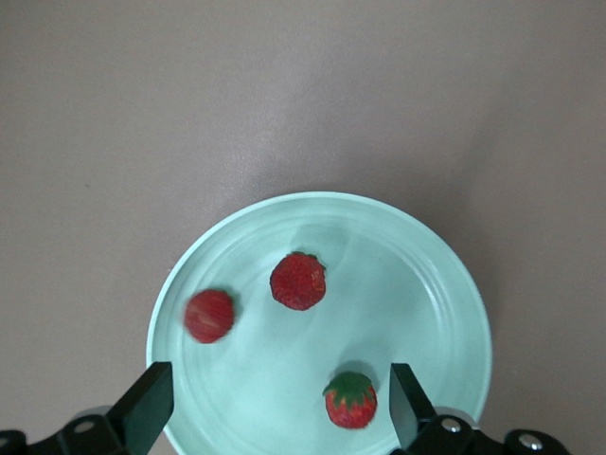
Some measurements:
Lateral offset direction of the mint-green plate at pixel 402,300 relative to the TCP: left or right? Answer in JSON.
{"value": "right"}
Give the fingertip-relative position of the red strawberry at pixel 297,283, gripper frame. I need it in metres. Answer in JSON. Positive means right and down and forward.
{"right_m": 0.006, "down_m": -0.030, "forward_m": 0.040}
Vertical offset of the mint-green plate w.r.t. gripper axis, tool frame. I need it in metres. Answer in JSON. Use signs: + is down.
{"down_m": -0.014}
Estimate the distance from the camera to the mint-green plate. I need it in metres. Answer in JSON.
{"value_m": 0.226}
